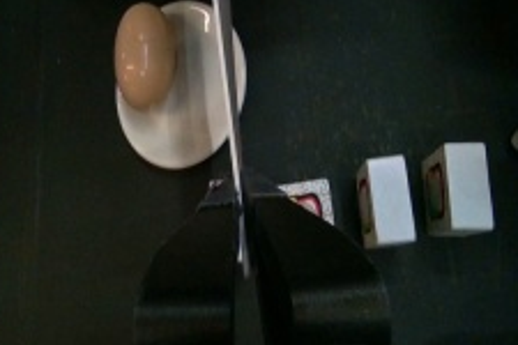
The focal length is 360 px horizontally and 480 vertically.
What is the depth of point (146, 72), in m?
0.270
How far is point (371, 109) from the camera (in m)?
0.268
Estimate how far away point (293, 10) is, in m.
0.299
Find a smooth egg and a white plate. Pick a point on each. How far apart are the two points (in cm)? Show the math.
Smooth egg: at (143, 42), depth ~ 27.0 cm
White plate: at (189, 125), depth ~ 28.9 cm
Gap across the image ~ 5.6 cm
Depth gap = 28.9 - 27.0 = 1.9 cm
Total distance = sqrt(gap across the image**2 + depth gap**2) = sqrt(5.6**2 + 1.9**2) = 5.9 cm
